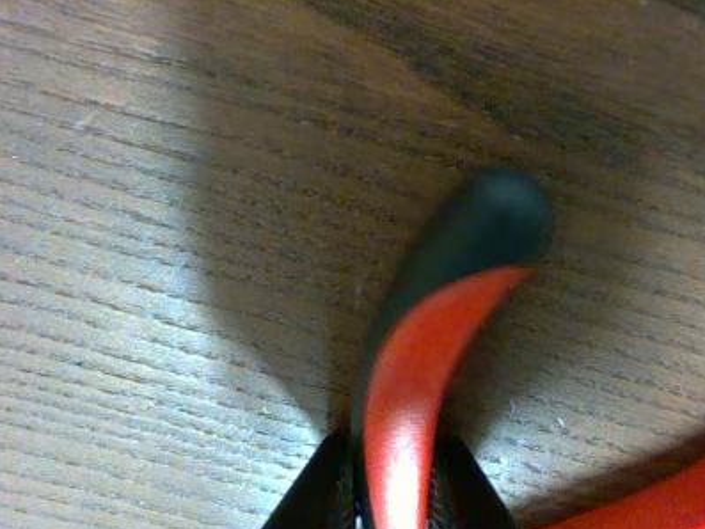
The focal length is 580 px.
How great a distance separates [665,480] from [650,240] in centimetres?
4.5

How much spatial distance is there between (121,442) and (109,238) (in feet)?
0.124

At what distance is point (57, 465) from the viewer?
0.342ft

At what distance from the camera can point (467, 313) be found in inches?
3.13

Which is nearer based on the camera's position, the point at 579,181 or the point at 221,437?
the point at 579,181

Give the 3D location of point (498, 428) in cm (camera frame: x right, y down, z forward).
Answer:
(2.4, 2.7, 9.2)

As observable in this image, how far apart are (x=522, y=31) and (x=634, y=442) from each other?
6.7 cm

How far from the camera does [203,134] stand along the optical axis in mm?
76

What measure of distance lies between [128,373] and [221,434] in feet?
0.058

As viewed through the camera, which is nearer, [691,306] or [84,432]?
[691,306]

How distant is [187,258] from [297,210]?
18 millimetres

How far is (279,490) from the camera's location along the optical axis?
0.335 feet

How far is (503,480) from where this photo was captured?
96mm

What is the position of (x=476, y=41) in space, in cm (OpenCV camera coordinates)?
(1.5, -2.7, 6.8)

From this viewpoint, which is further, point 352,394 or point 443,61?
point 352,394

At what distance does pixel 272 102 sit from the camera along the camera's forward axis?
2.90 inches

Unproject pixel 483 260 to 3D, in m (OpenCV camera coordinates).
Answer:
(0.018, -0.001, 0.076)

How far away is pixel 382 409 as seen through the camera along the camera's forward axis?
0.278 feet

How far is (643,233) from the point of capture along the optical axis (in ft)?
0.249

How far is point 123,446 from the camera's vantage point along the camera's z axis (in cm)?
10.1
